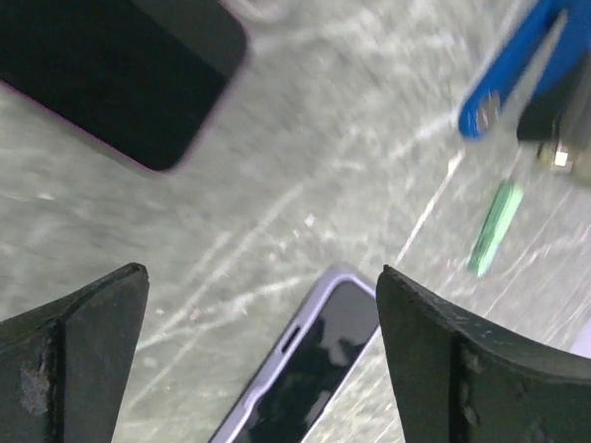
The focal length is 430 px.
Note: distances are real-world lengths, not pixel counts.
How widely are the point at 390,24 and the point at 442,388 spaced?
20.2 centimetres

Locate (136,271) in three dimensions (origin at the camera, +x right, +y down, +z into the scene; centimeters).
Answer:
(-5.2, 1.6, 13.7)

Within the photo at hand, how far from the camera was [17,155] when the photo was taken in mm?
147

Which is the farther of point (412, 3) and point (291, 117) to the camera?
point (412, 3)

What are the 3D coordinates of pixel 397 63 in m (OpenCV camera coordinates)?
(0.058, -0.090, 0.247)

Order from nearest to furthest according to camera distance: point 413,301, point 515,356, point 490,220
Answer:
point 515,356 < point 413,301 < point 490,220

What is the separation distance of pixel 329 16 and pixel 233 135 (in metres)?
0.07

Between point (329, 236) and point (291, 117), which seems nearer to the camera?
point (291, 117)

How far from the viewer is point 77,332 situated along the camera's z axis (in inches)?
3.77

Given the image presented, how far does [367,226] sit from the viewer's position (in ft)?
0.93

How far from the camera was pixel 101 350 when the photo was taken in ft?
0.36

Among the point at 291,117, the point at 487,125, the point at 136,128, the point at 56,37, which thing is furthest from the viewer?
the point at 487,125

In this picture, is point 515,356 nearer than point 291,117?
Yes

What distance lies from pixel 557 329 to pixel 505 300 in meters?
0.25

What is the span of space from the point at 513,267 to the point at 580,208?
0.14 meters

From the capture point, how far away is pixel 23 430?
0.07 meters

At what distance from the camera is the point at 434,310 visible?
0.331 feet

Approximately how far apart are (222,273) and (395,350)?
0.12 m

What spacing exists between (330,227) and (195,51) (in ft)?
0.44

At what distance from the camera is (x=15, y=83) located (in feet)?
0.45

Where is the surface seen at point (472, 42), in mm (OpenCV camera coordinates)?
(115, -117, 282)

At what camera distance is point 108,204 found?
0.17 metres

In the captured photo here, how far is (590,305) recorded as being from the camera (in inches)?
28.27
